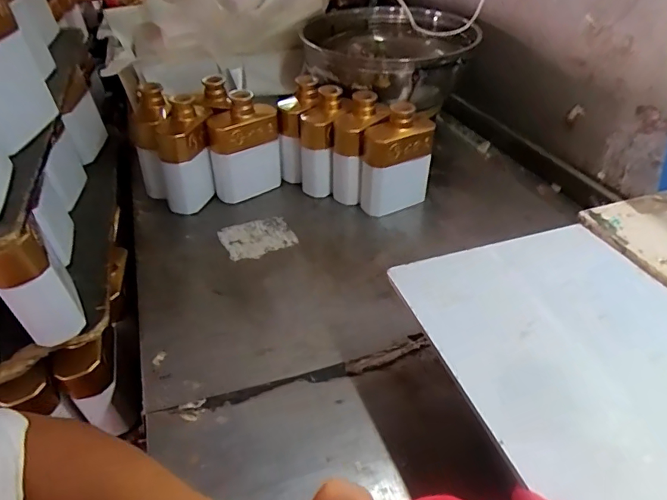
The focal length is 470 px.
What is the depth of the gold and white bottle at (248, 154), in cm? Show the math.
Endpoints: (237, 90), (246, 200)
True span ≈ 18.3 cm
Apparent span = √((246 - 237)² + (200 - 90)²) = 110 px
Depth = focal length · true span / apparent span = 470 · 18.3 / 110 = 78.2 cm
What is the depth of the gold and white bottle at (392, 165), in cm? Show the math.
Endpoints: (402, 100), (388, 215)
True span ≈ 18.1 cm
Apparent span = √((402 - 388)² + (215 - 100)²) = 116 px
Depth = focal length · true span / apparent span = 470 · 18.1 / 116 = 73.3 cm
